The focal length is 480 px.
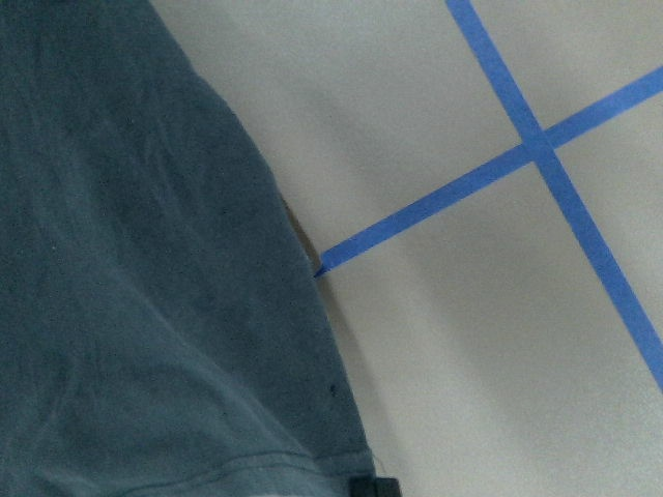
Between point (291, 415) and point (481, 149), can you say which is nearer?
point (291, 415)

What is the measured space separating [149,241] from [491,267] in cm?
16.3

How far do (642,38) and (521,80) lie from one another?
0.06 meters

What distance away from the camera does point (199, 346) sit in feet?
0.71

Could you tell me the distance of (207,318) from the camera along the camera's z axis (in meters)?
0.22

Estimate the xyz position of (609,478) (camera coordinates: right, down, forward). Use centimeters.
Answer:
(13.0, 10.9, 22.3)

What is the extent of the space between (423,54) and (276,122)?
82 millimetres

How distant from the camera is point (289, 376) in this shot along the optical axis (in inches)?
7.64

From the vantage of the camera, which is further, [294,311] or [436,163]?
[436,163]

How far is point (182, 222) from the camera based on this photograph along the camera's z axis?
22.1 cm

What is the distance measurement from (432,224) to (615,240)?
0.08 metres

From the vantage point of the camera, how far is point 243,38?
0.26 meters

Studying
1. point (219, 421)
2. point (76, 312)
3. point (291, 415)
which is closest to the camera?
point (291, 415)

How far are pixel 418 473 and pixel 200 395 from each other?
0.382ft

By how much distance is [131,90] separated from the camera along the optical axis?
0.748ft

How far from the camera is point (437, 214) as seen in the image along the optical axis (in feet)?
0.78

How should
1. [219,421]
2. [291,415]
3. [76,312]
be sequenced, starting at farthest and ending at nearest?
1. [76,312]
2. [219,421]
3. [291,415]

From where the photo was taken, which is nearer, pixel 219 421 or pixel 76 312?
pixel 219 421

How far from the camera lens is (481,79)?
23.1 cm

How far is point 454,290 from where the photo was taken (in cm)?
23.6

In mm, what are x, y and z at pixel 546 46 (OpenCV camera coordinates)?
(100, -94, 224)

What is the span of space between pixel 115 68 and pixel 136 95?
17 millimetres

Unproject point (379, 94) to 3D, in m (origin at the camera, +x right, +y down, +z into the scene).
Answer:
(0.024, -0.077, 0.241)
